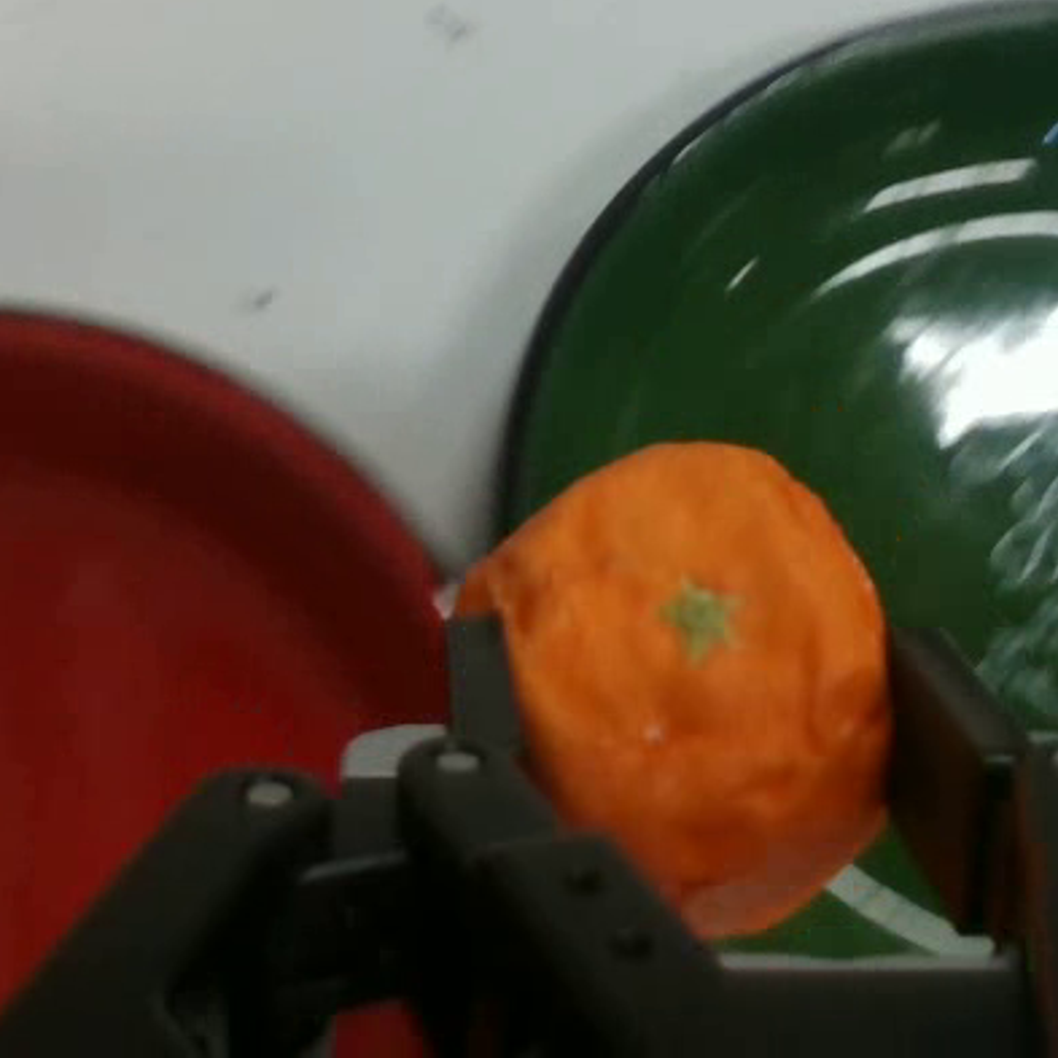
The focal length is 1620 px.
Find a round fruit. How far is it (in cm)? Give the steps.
Location: (706, 668)
Edge pixels: (598, 469), (817, 892)
Size in the image = √((817 - 598)² + (892 - 469)²) = 476 px
Actual size ≈ 5.1 cm
Distance = focal length · actual size / size in the image = 1620 · 5.1 / 476 = 17.4 cm
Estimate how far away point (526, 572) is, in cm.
18.1
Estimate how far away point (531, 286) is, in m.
0.350
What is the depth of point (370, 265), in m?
0.356
